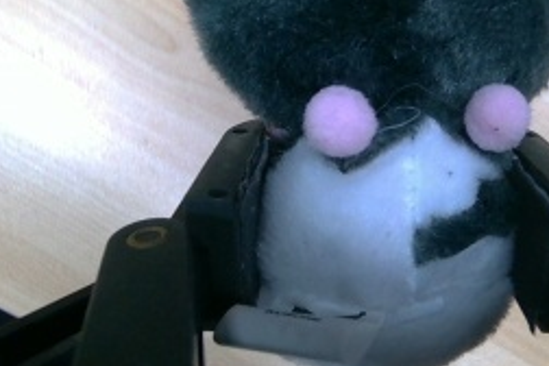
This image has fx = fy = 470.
What would the small white tag measure tip to tip? Tell me briefly.
=> 2.5cm end to end.
Tell me the distance from the viewpoint to the small white tag. Tell me briefly.
=> 7.3cm or so.
